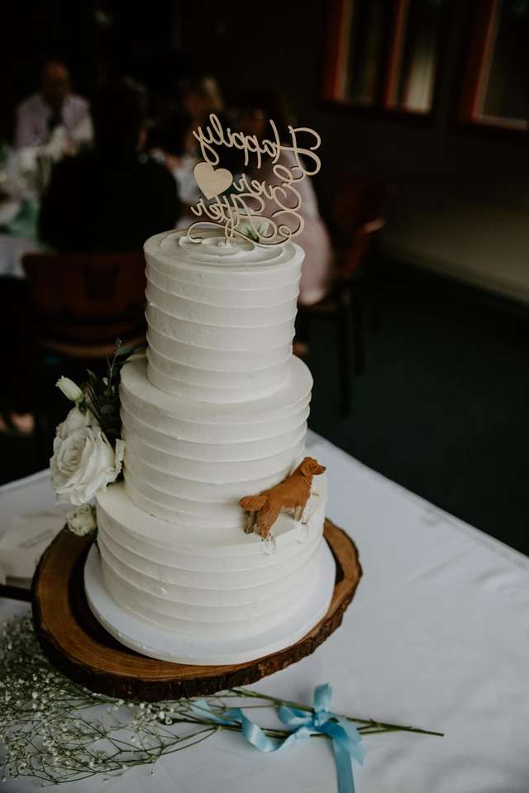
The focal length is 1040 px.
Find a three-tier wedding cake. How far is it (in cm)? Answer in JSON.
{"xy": [211, 462], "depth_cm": 101.1}
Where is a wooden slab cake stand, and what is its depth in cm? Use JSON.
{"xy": [144, 671], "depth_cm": 101.1}
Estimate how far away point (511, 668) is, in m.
1.150
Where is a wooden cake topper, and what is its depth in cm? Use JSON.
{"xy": [250, 189], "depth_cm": 102.8}
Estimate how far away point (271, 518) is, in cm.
101.4
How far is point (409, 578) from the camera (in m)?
1.272
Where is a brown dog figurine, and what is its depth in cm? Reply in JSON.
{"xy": [280, 498], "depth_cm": 102.2}
